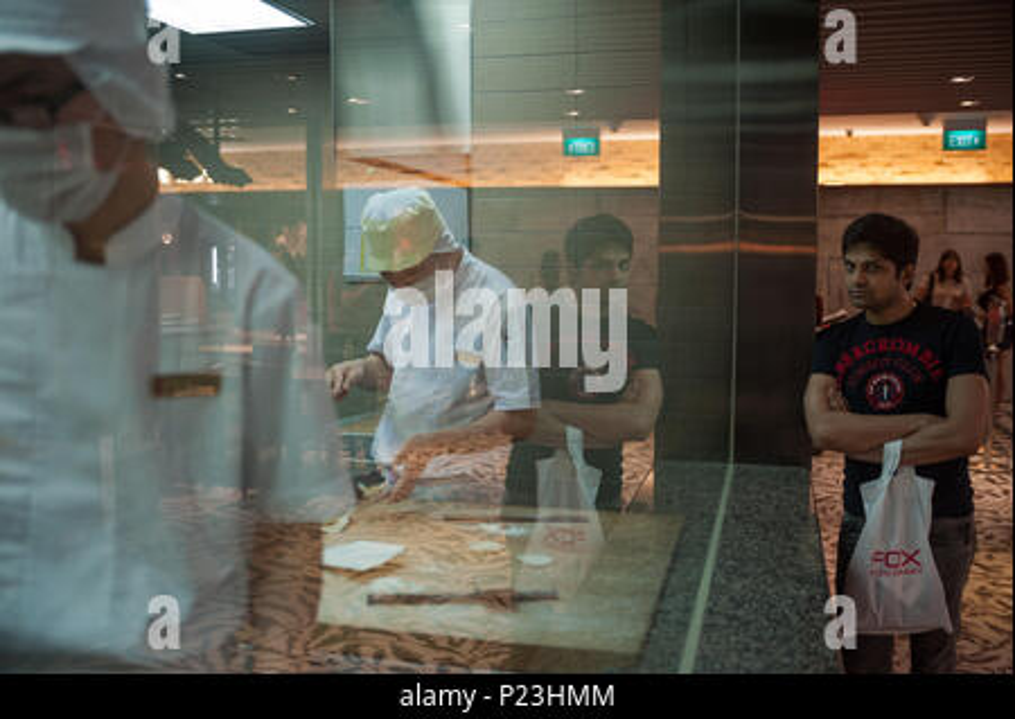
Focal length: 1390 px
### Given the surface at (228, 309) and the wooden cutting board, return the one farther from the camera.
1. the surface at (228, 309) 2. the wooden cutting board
2. the wooden cutting board

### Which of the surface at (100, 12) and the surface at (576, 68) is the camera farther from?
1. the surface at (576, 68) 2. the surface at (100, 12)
1. the surface at (576, 68)

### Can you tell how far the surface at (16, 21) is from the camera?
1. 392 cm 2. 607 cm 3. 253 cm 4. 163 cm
3. 253 cm

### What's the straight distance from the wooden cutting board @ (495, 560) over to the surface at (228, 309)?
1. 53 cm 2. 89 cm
2. 89 cm

